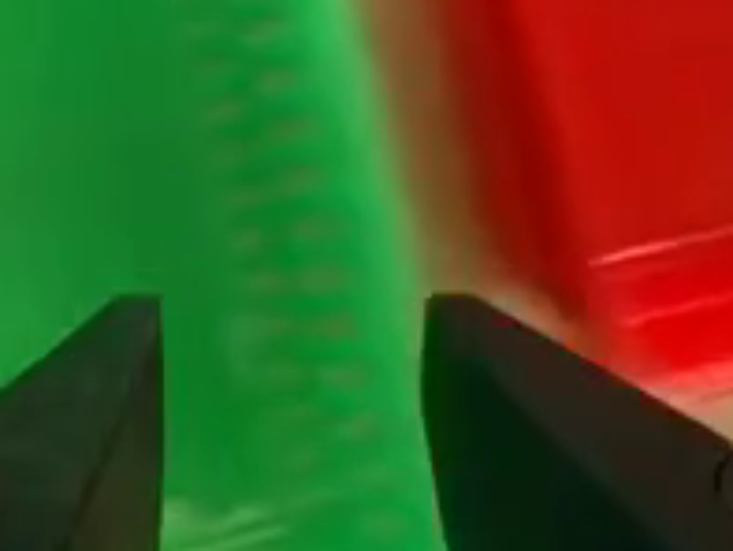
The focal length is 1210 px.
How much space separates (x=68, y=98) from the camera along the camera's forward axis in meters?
0.207

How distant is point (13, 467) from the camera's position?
70 millimetres

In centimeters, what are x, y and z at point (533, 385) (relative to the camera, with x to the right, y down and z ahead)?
(1.1, 0.8, 8.9)

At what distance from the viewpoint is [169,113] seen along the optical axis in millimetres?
211

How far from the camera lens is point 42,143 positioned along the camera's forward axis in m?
0.206

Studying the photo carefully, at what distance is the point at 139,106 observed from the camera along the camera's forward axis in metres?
0.210

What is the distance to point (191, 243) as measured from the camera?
21.3 centimetres

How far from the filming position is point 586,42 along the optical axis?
0.236 meters

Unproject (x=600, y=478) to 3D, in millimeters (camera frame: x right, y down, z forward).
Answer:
(13, 12, 76)

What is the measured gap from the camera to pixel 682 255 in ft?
0.784

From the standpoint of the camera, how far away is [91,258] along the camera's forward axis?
209mm

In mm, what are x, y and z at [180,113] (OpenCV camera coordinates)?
(-33, -29, 211)
